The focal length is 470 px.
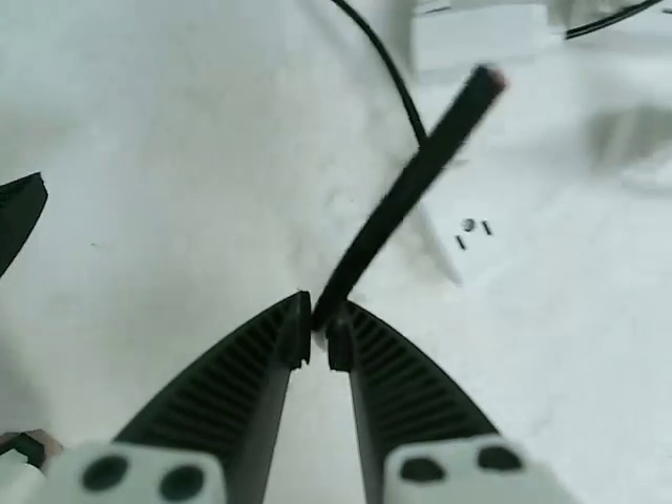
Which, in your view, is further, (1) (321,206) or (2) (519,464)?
(1) (321,206)

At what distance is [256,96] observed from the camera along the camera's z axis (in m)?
0.214

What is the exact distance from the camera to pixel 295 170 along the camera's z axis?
0.217 metres

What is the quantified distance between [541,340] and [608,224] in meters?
0.060

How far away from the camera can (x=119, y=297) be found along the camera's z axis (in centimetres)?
22.9

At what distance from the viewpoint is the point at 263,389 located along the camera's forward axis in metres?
0.098

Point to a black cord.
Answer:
(420, 173)

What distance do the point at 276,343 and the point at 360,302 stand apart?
0.368ft

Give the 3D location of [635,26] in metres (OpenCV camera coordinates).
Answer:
(0.110, -0.086, 0.180)

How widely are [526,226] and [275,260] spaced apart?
0.379 ft

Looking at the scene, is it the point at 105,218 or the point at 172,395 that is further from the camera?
the point at 105,218

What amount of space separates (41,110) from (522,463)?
0.804 ft

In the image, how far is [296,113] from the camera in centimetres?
21.3

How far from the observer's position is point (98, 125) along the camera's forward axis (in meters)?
0.220

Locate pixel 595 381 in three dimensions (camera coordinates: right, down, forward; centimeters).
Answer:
(11.5, 6.0, 22.0)

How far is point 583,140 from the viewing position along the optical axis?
0.206 meters

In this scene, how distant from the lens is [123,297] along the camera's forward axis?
0.229 meters

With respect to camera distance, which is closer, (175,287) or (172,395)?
(172,395)
